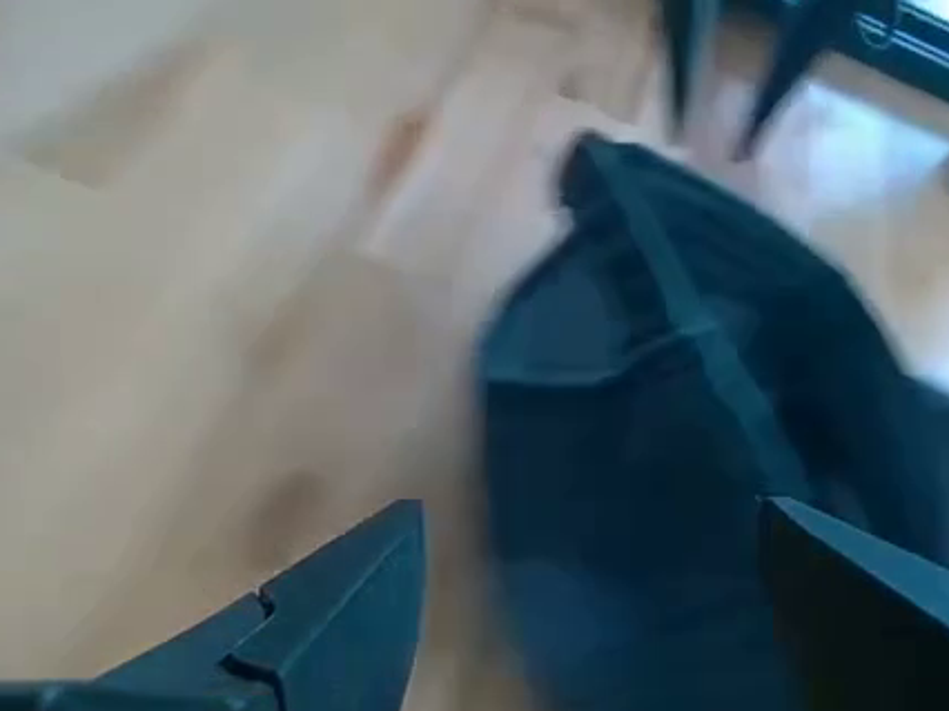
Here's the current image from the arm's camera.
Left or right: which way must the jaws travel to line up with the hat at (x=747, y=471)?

right

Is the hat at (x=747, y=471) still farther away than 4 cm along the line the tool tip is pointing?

Yes.

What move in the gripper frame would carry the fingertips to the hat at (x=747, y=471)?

Right by 4.1 cm, down by 2.1 cm, forward by 6.4 cm.

